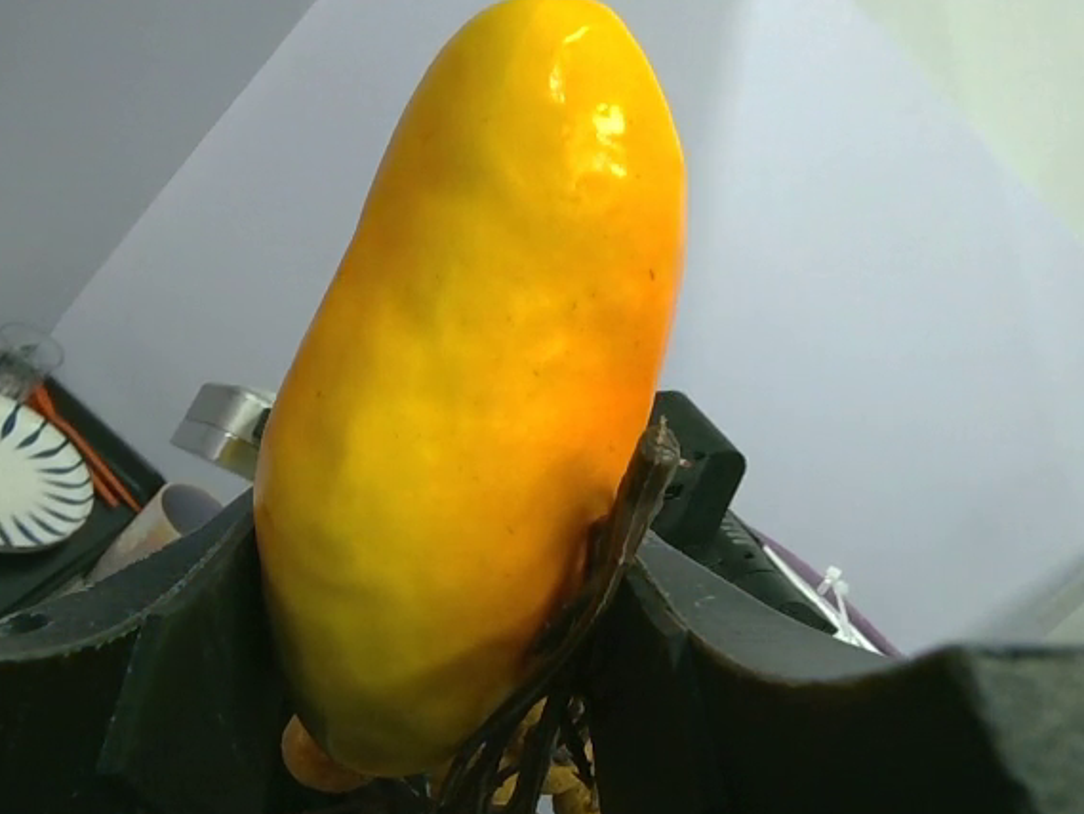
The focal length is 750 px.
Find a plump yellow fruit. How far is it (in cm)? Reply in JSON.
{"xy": [460, 418], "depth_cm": 9.0}
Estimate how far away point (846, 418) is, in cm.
76.2
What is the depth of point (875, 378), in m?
0.752
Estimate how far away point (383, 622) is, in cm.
9.3
